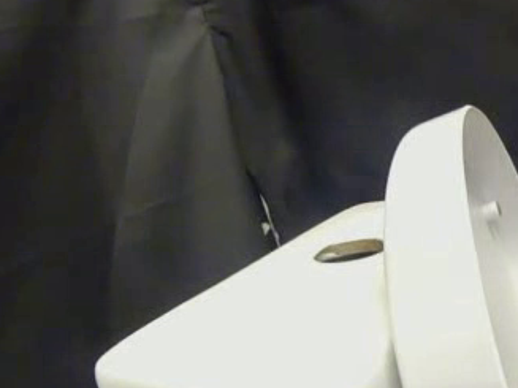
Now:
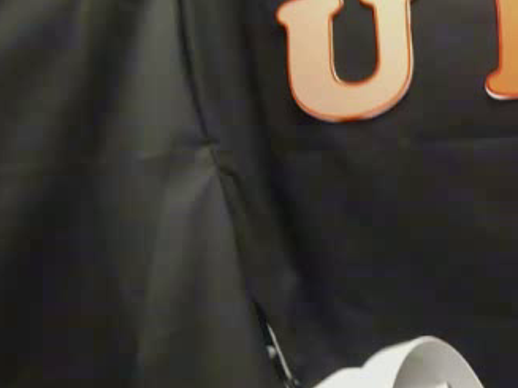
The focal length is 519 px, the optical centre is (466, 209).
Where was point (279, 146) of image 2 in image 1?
[277, 5]
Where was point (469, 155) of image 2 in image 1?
[488, 5]
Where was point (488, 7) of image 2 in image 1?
out of view
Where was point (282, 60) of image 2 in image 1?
out of view
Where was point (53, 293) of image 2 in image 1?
[22, 165]
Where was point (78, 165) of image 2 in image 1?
[59, 26]
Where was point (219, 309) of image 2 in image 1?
[207, 182]
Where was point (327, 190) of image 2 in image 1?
[330, 46]
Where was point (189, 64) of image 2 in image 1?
out of view
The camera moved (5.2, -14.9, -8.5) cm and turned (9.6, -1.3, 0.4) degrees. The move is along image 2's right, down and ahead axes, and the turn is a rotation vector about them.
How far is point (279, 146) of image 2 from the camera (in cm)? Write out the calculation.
Match in image 1: (277, 5)
Lens distortion: too large to triangulate
Depth ≈ 105.7 cm
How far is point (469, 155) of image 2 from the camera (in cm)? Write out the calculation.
Match in image 1: (488, 5)
Lens distortion: too large to triangulate
Depth ≈ 100.0 cm
